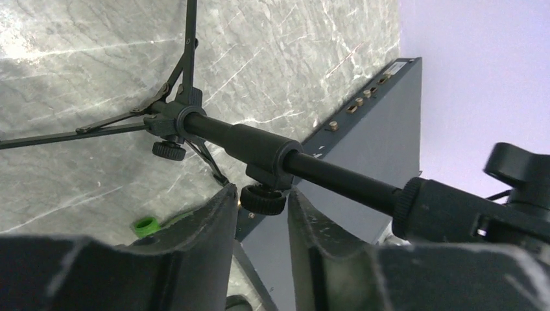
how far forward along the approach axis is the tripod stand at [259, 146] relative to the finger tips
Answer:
Roughly 6mm ahead of the tips.
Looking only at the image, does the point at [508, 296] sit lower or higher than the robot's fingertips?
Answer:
The point at [508, 296] is lower in the image.
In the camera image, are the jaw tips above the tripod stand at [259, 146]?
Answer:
No.
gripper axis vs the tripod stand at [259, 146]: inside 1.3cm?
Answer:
no
